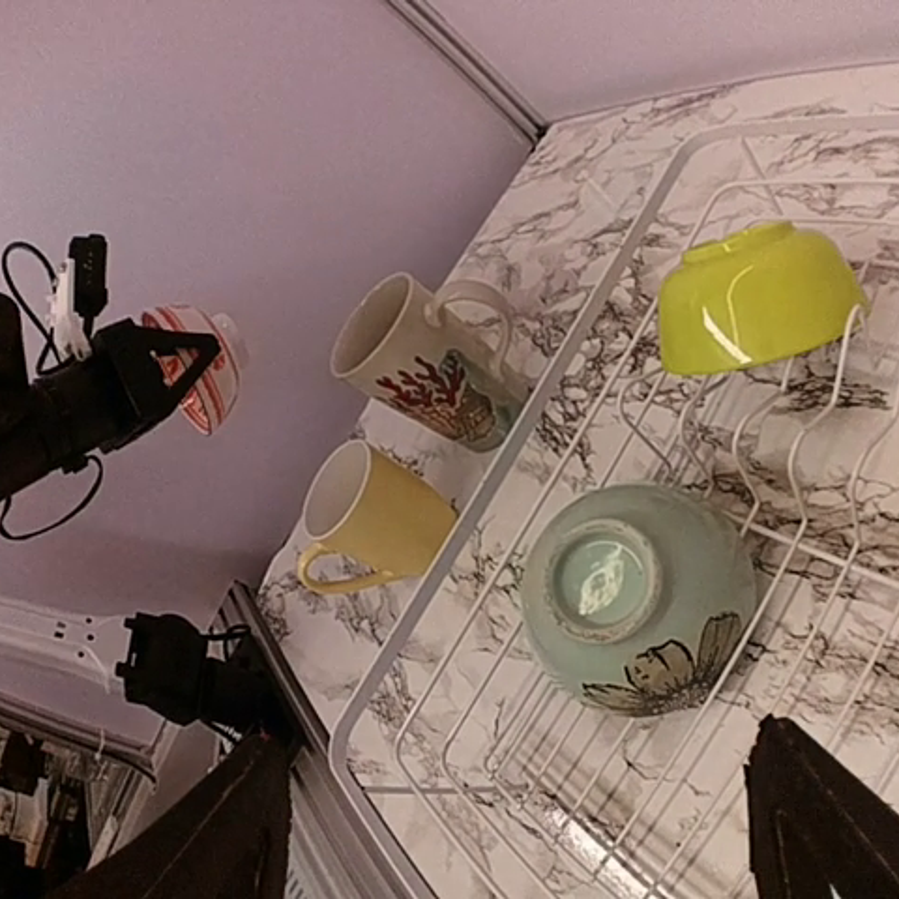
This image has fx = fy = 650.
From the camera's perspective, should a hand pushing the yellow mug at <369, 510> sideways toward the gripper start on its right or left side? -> left
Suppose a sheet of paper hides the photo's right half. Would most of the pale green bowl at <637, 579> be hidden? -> yes
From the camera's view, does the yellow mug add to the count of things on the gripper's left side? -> yes
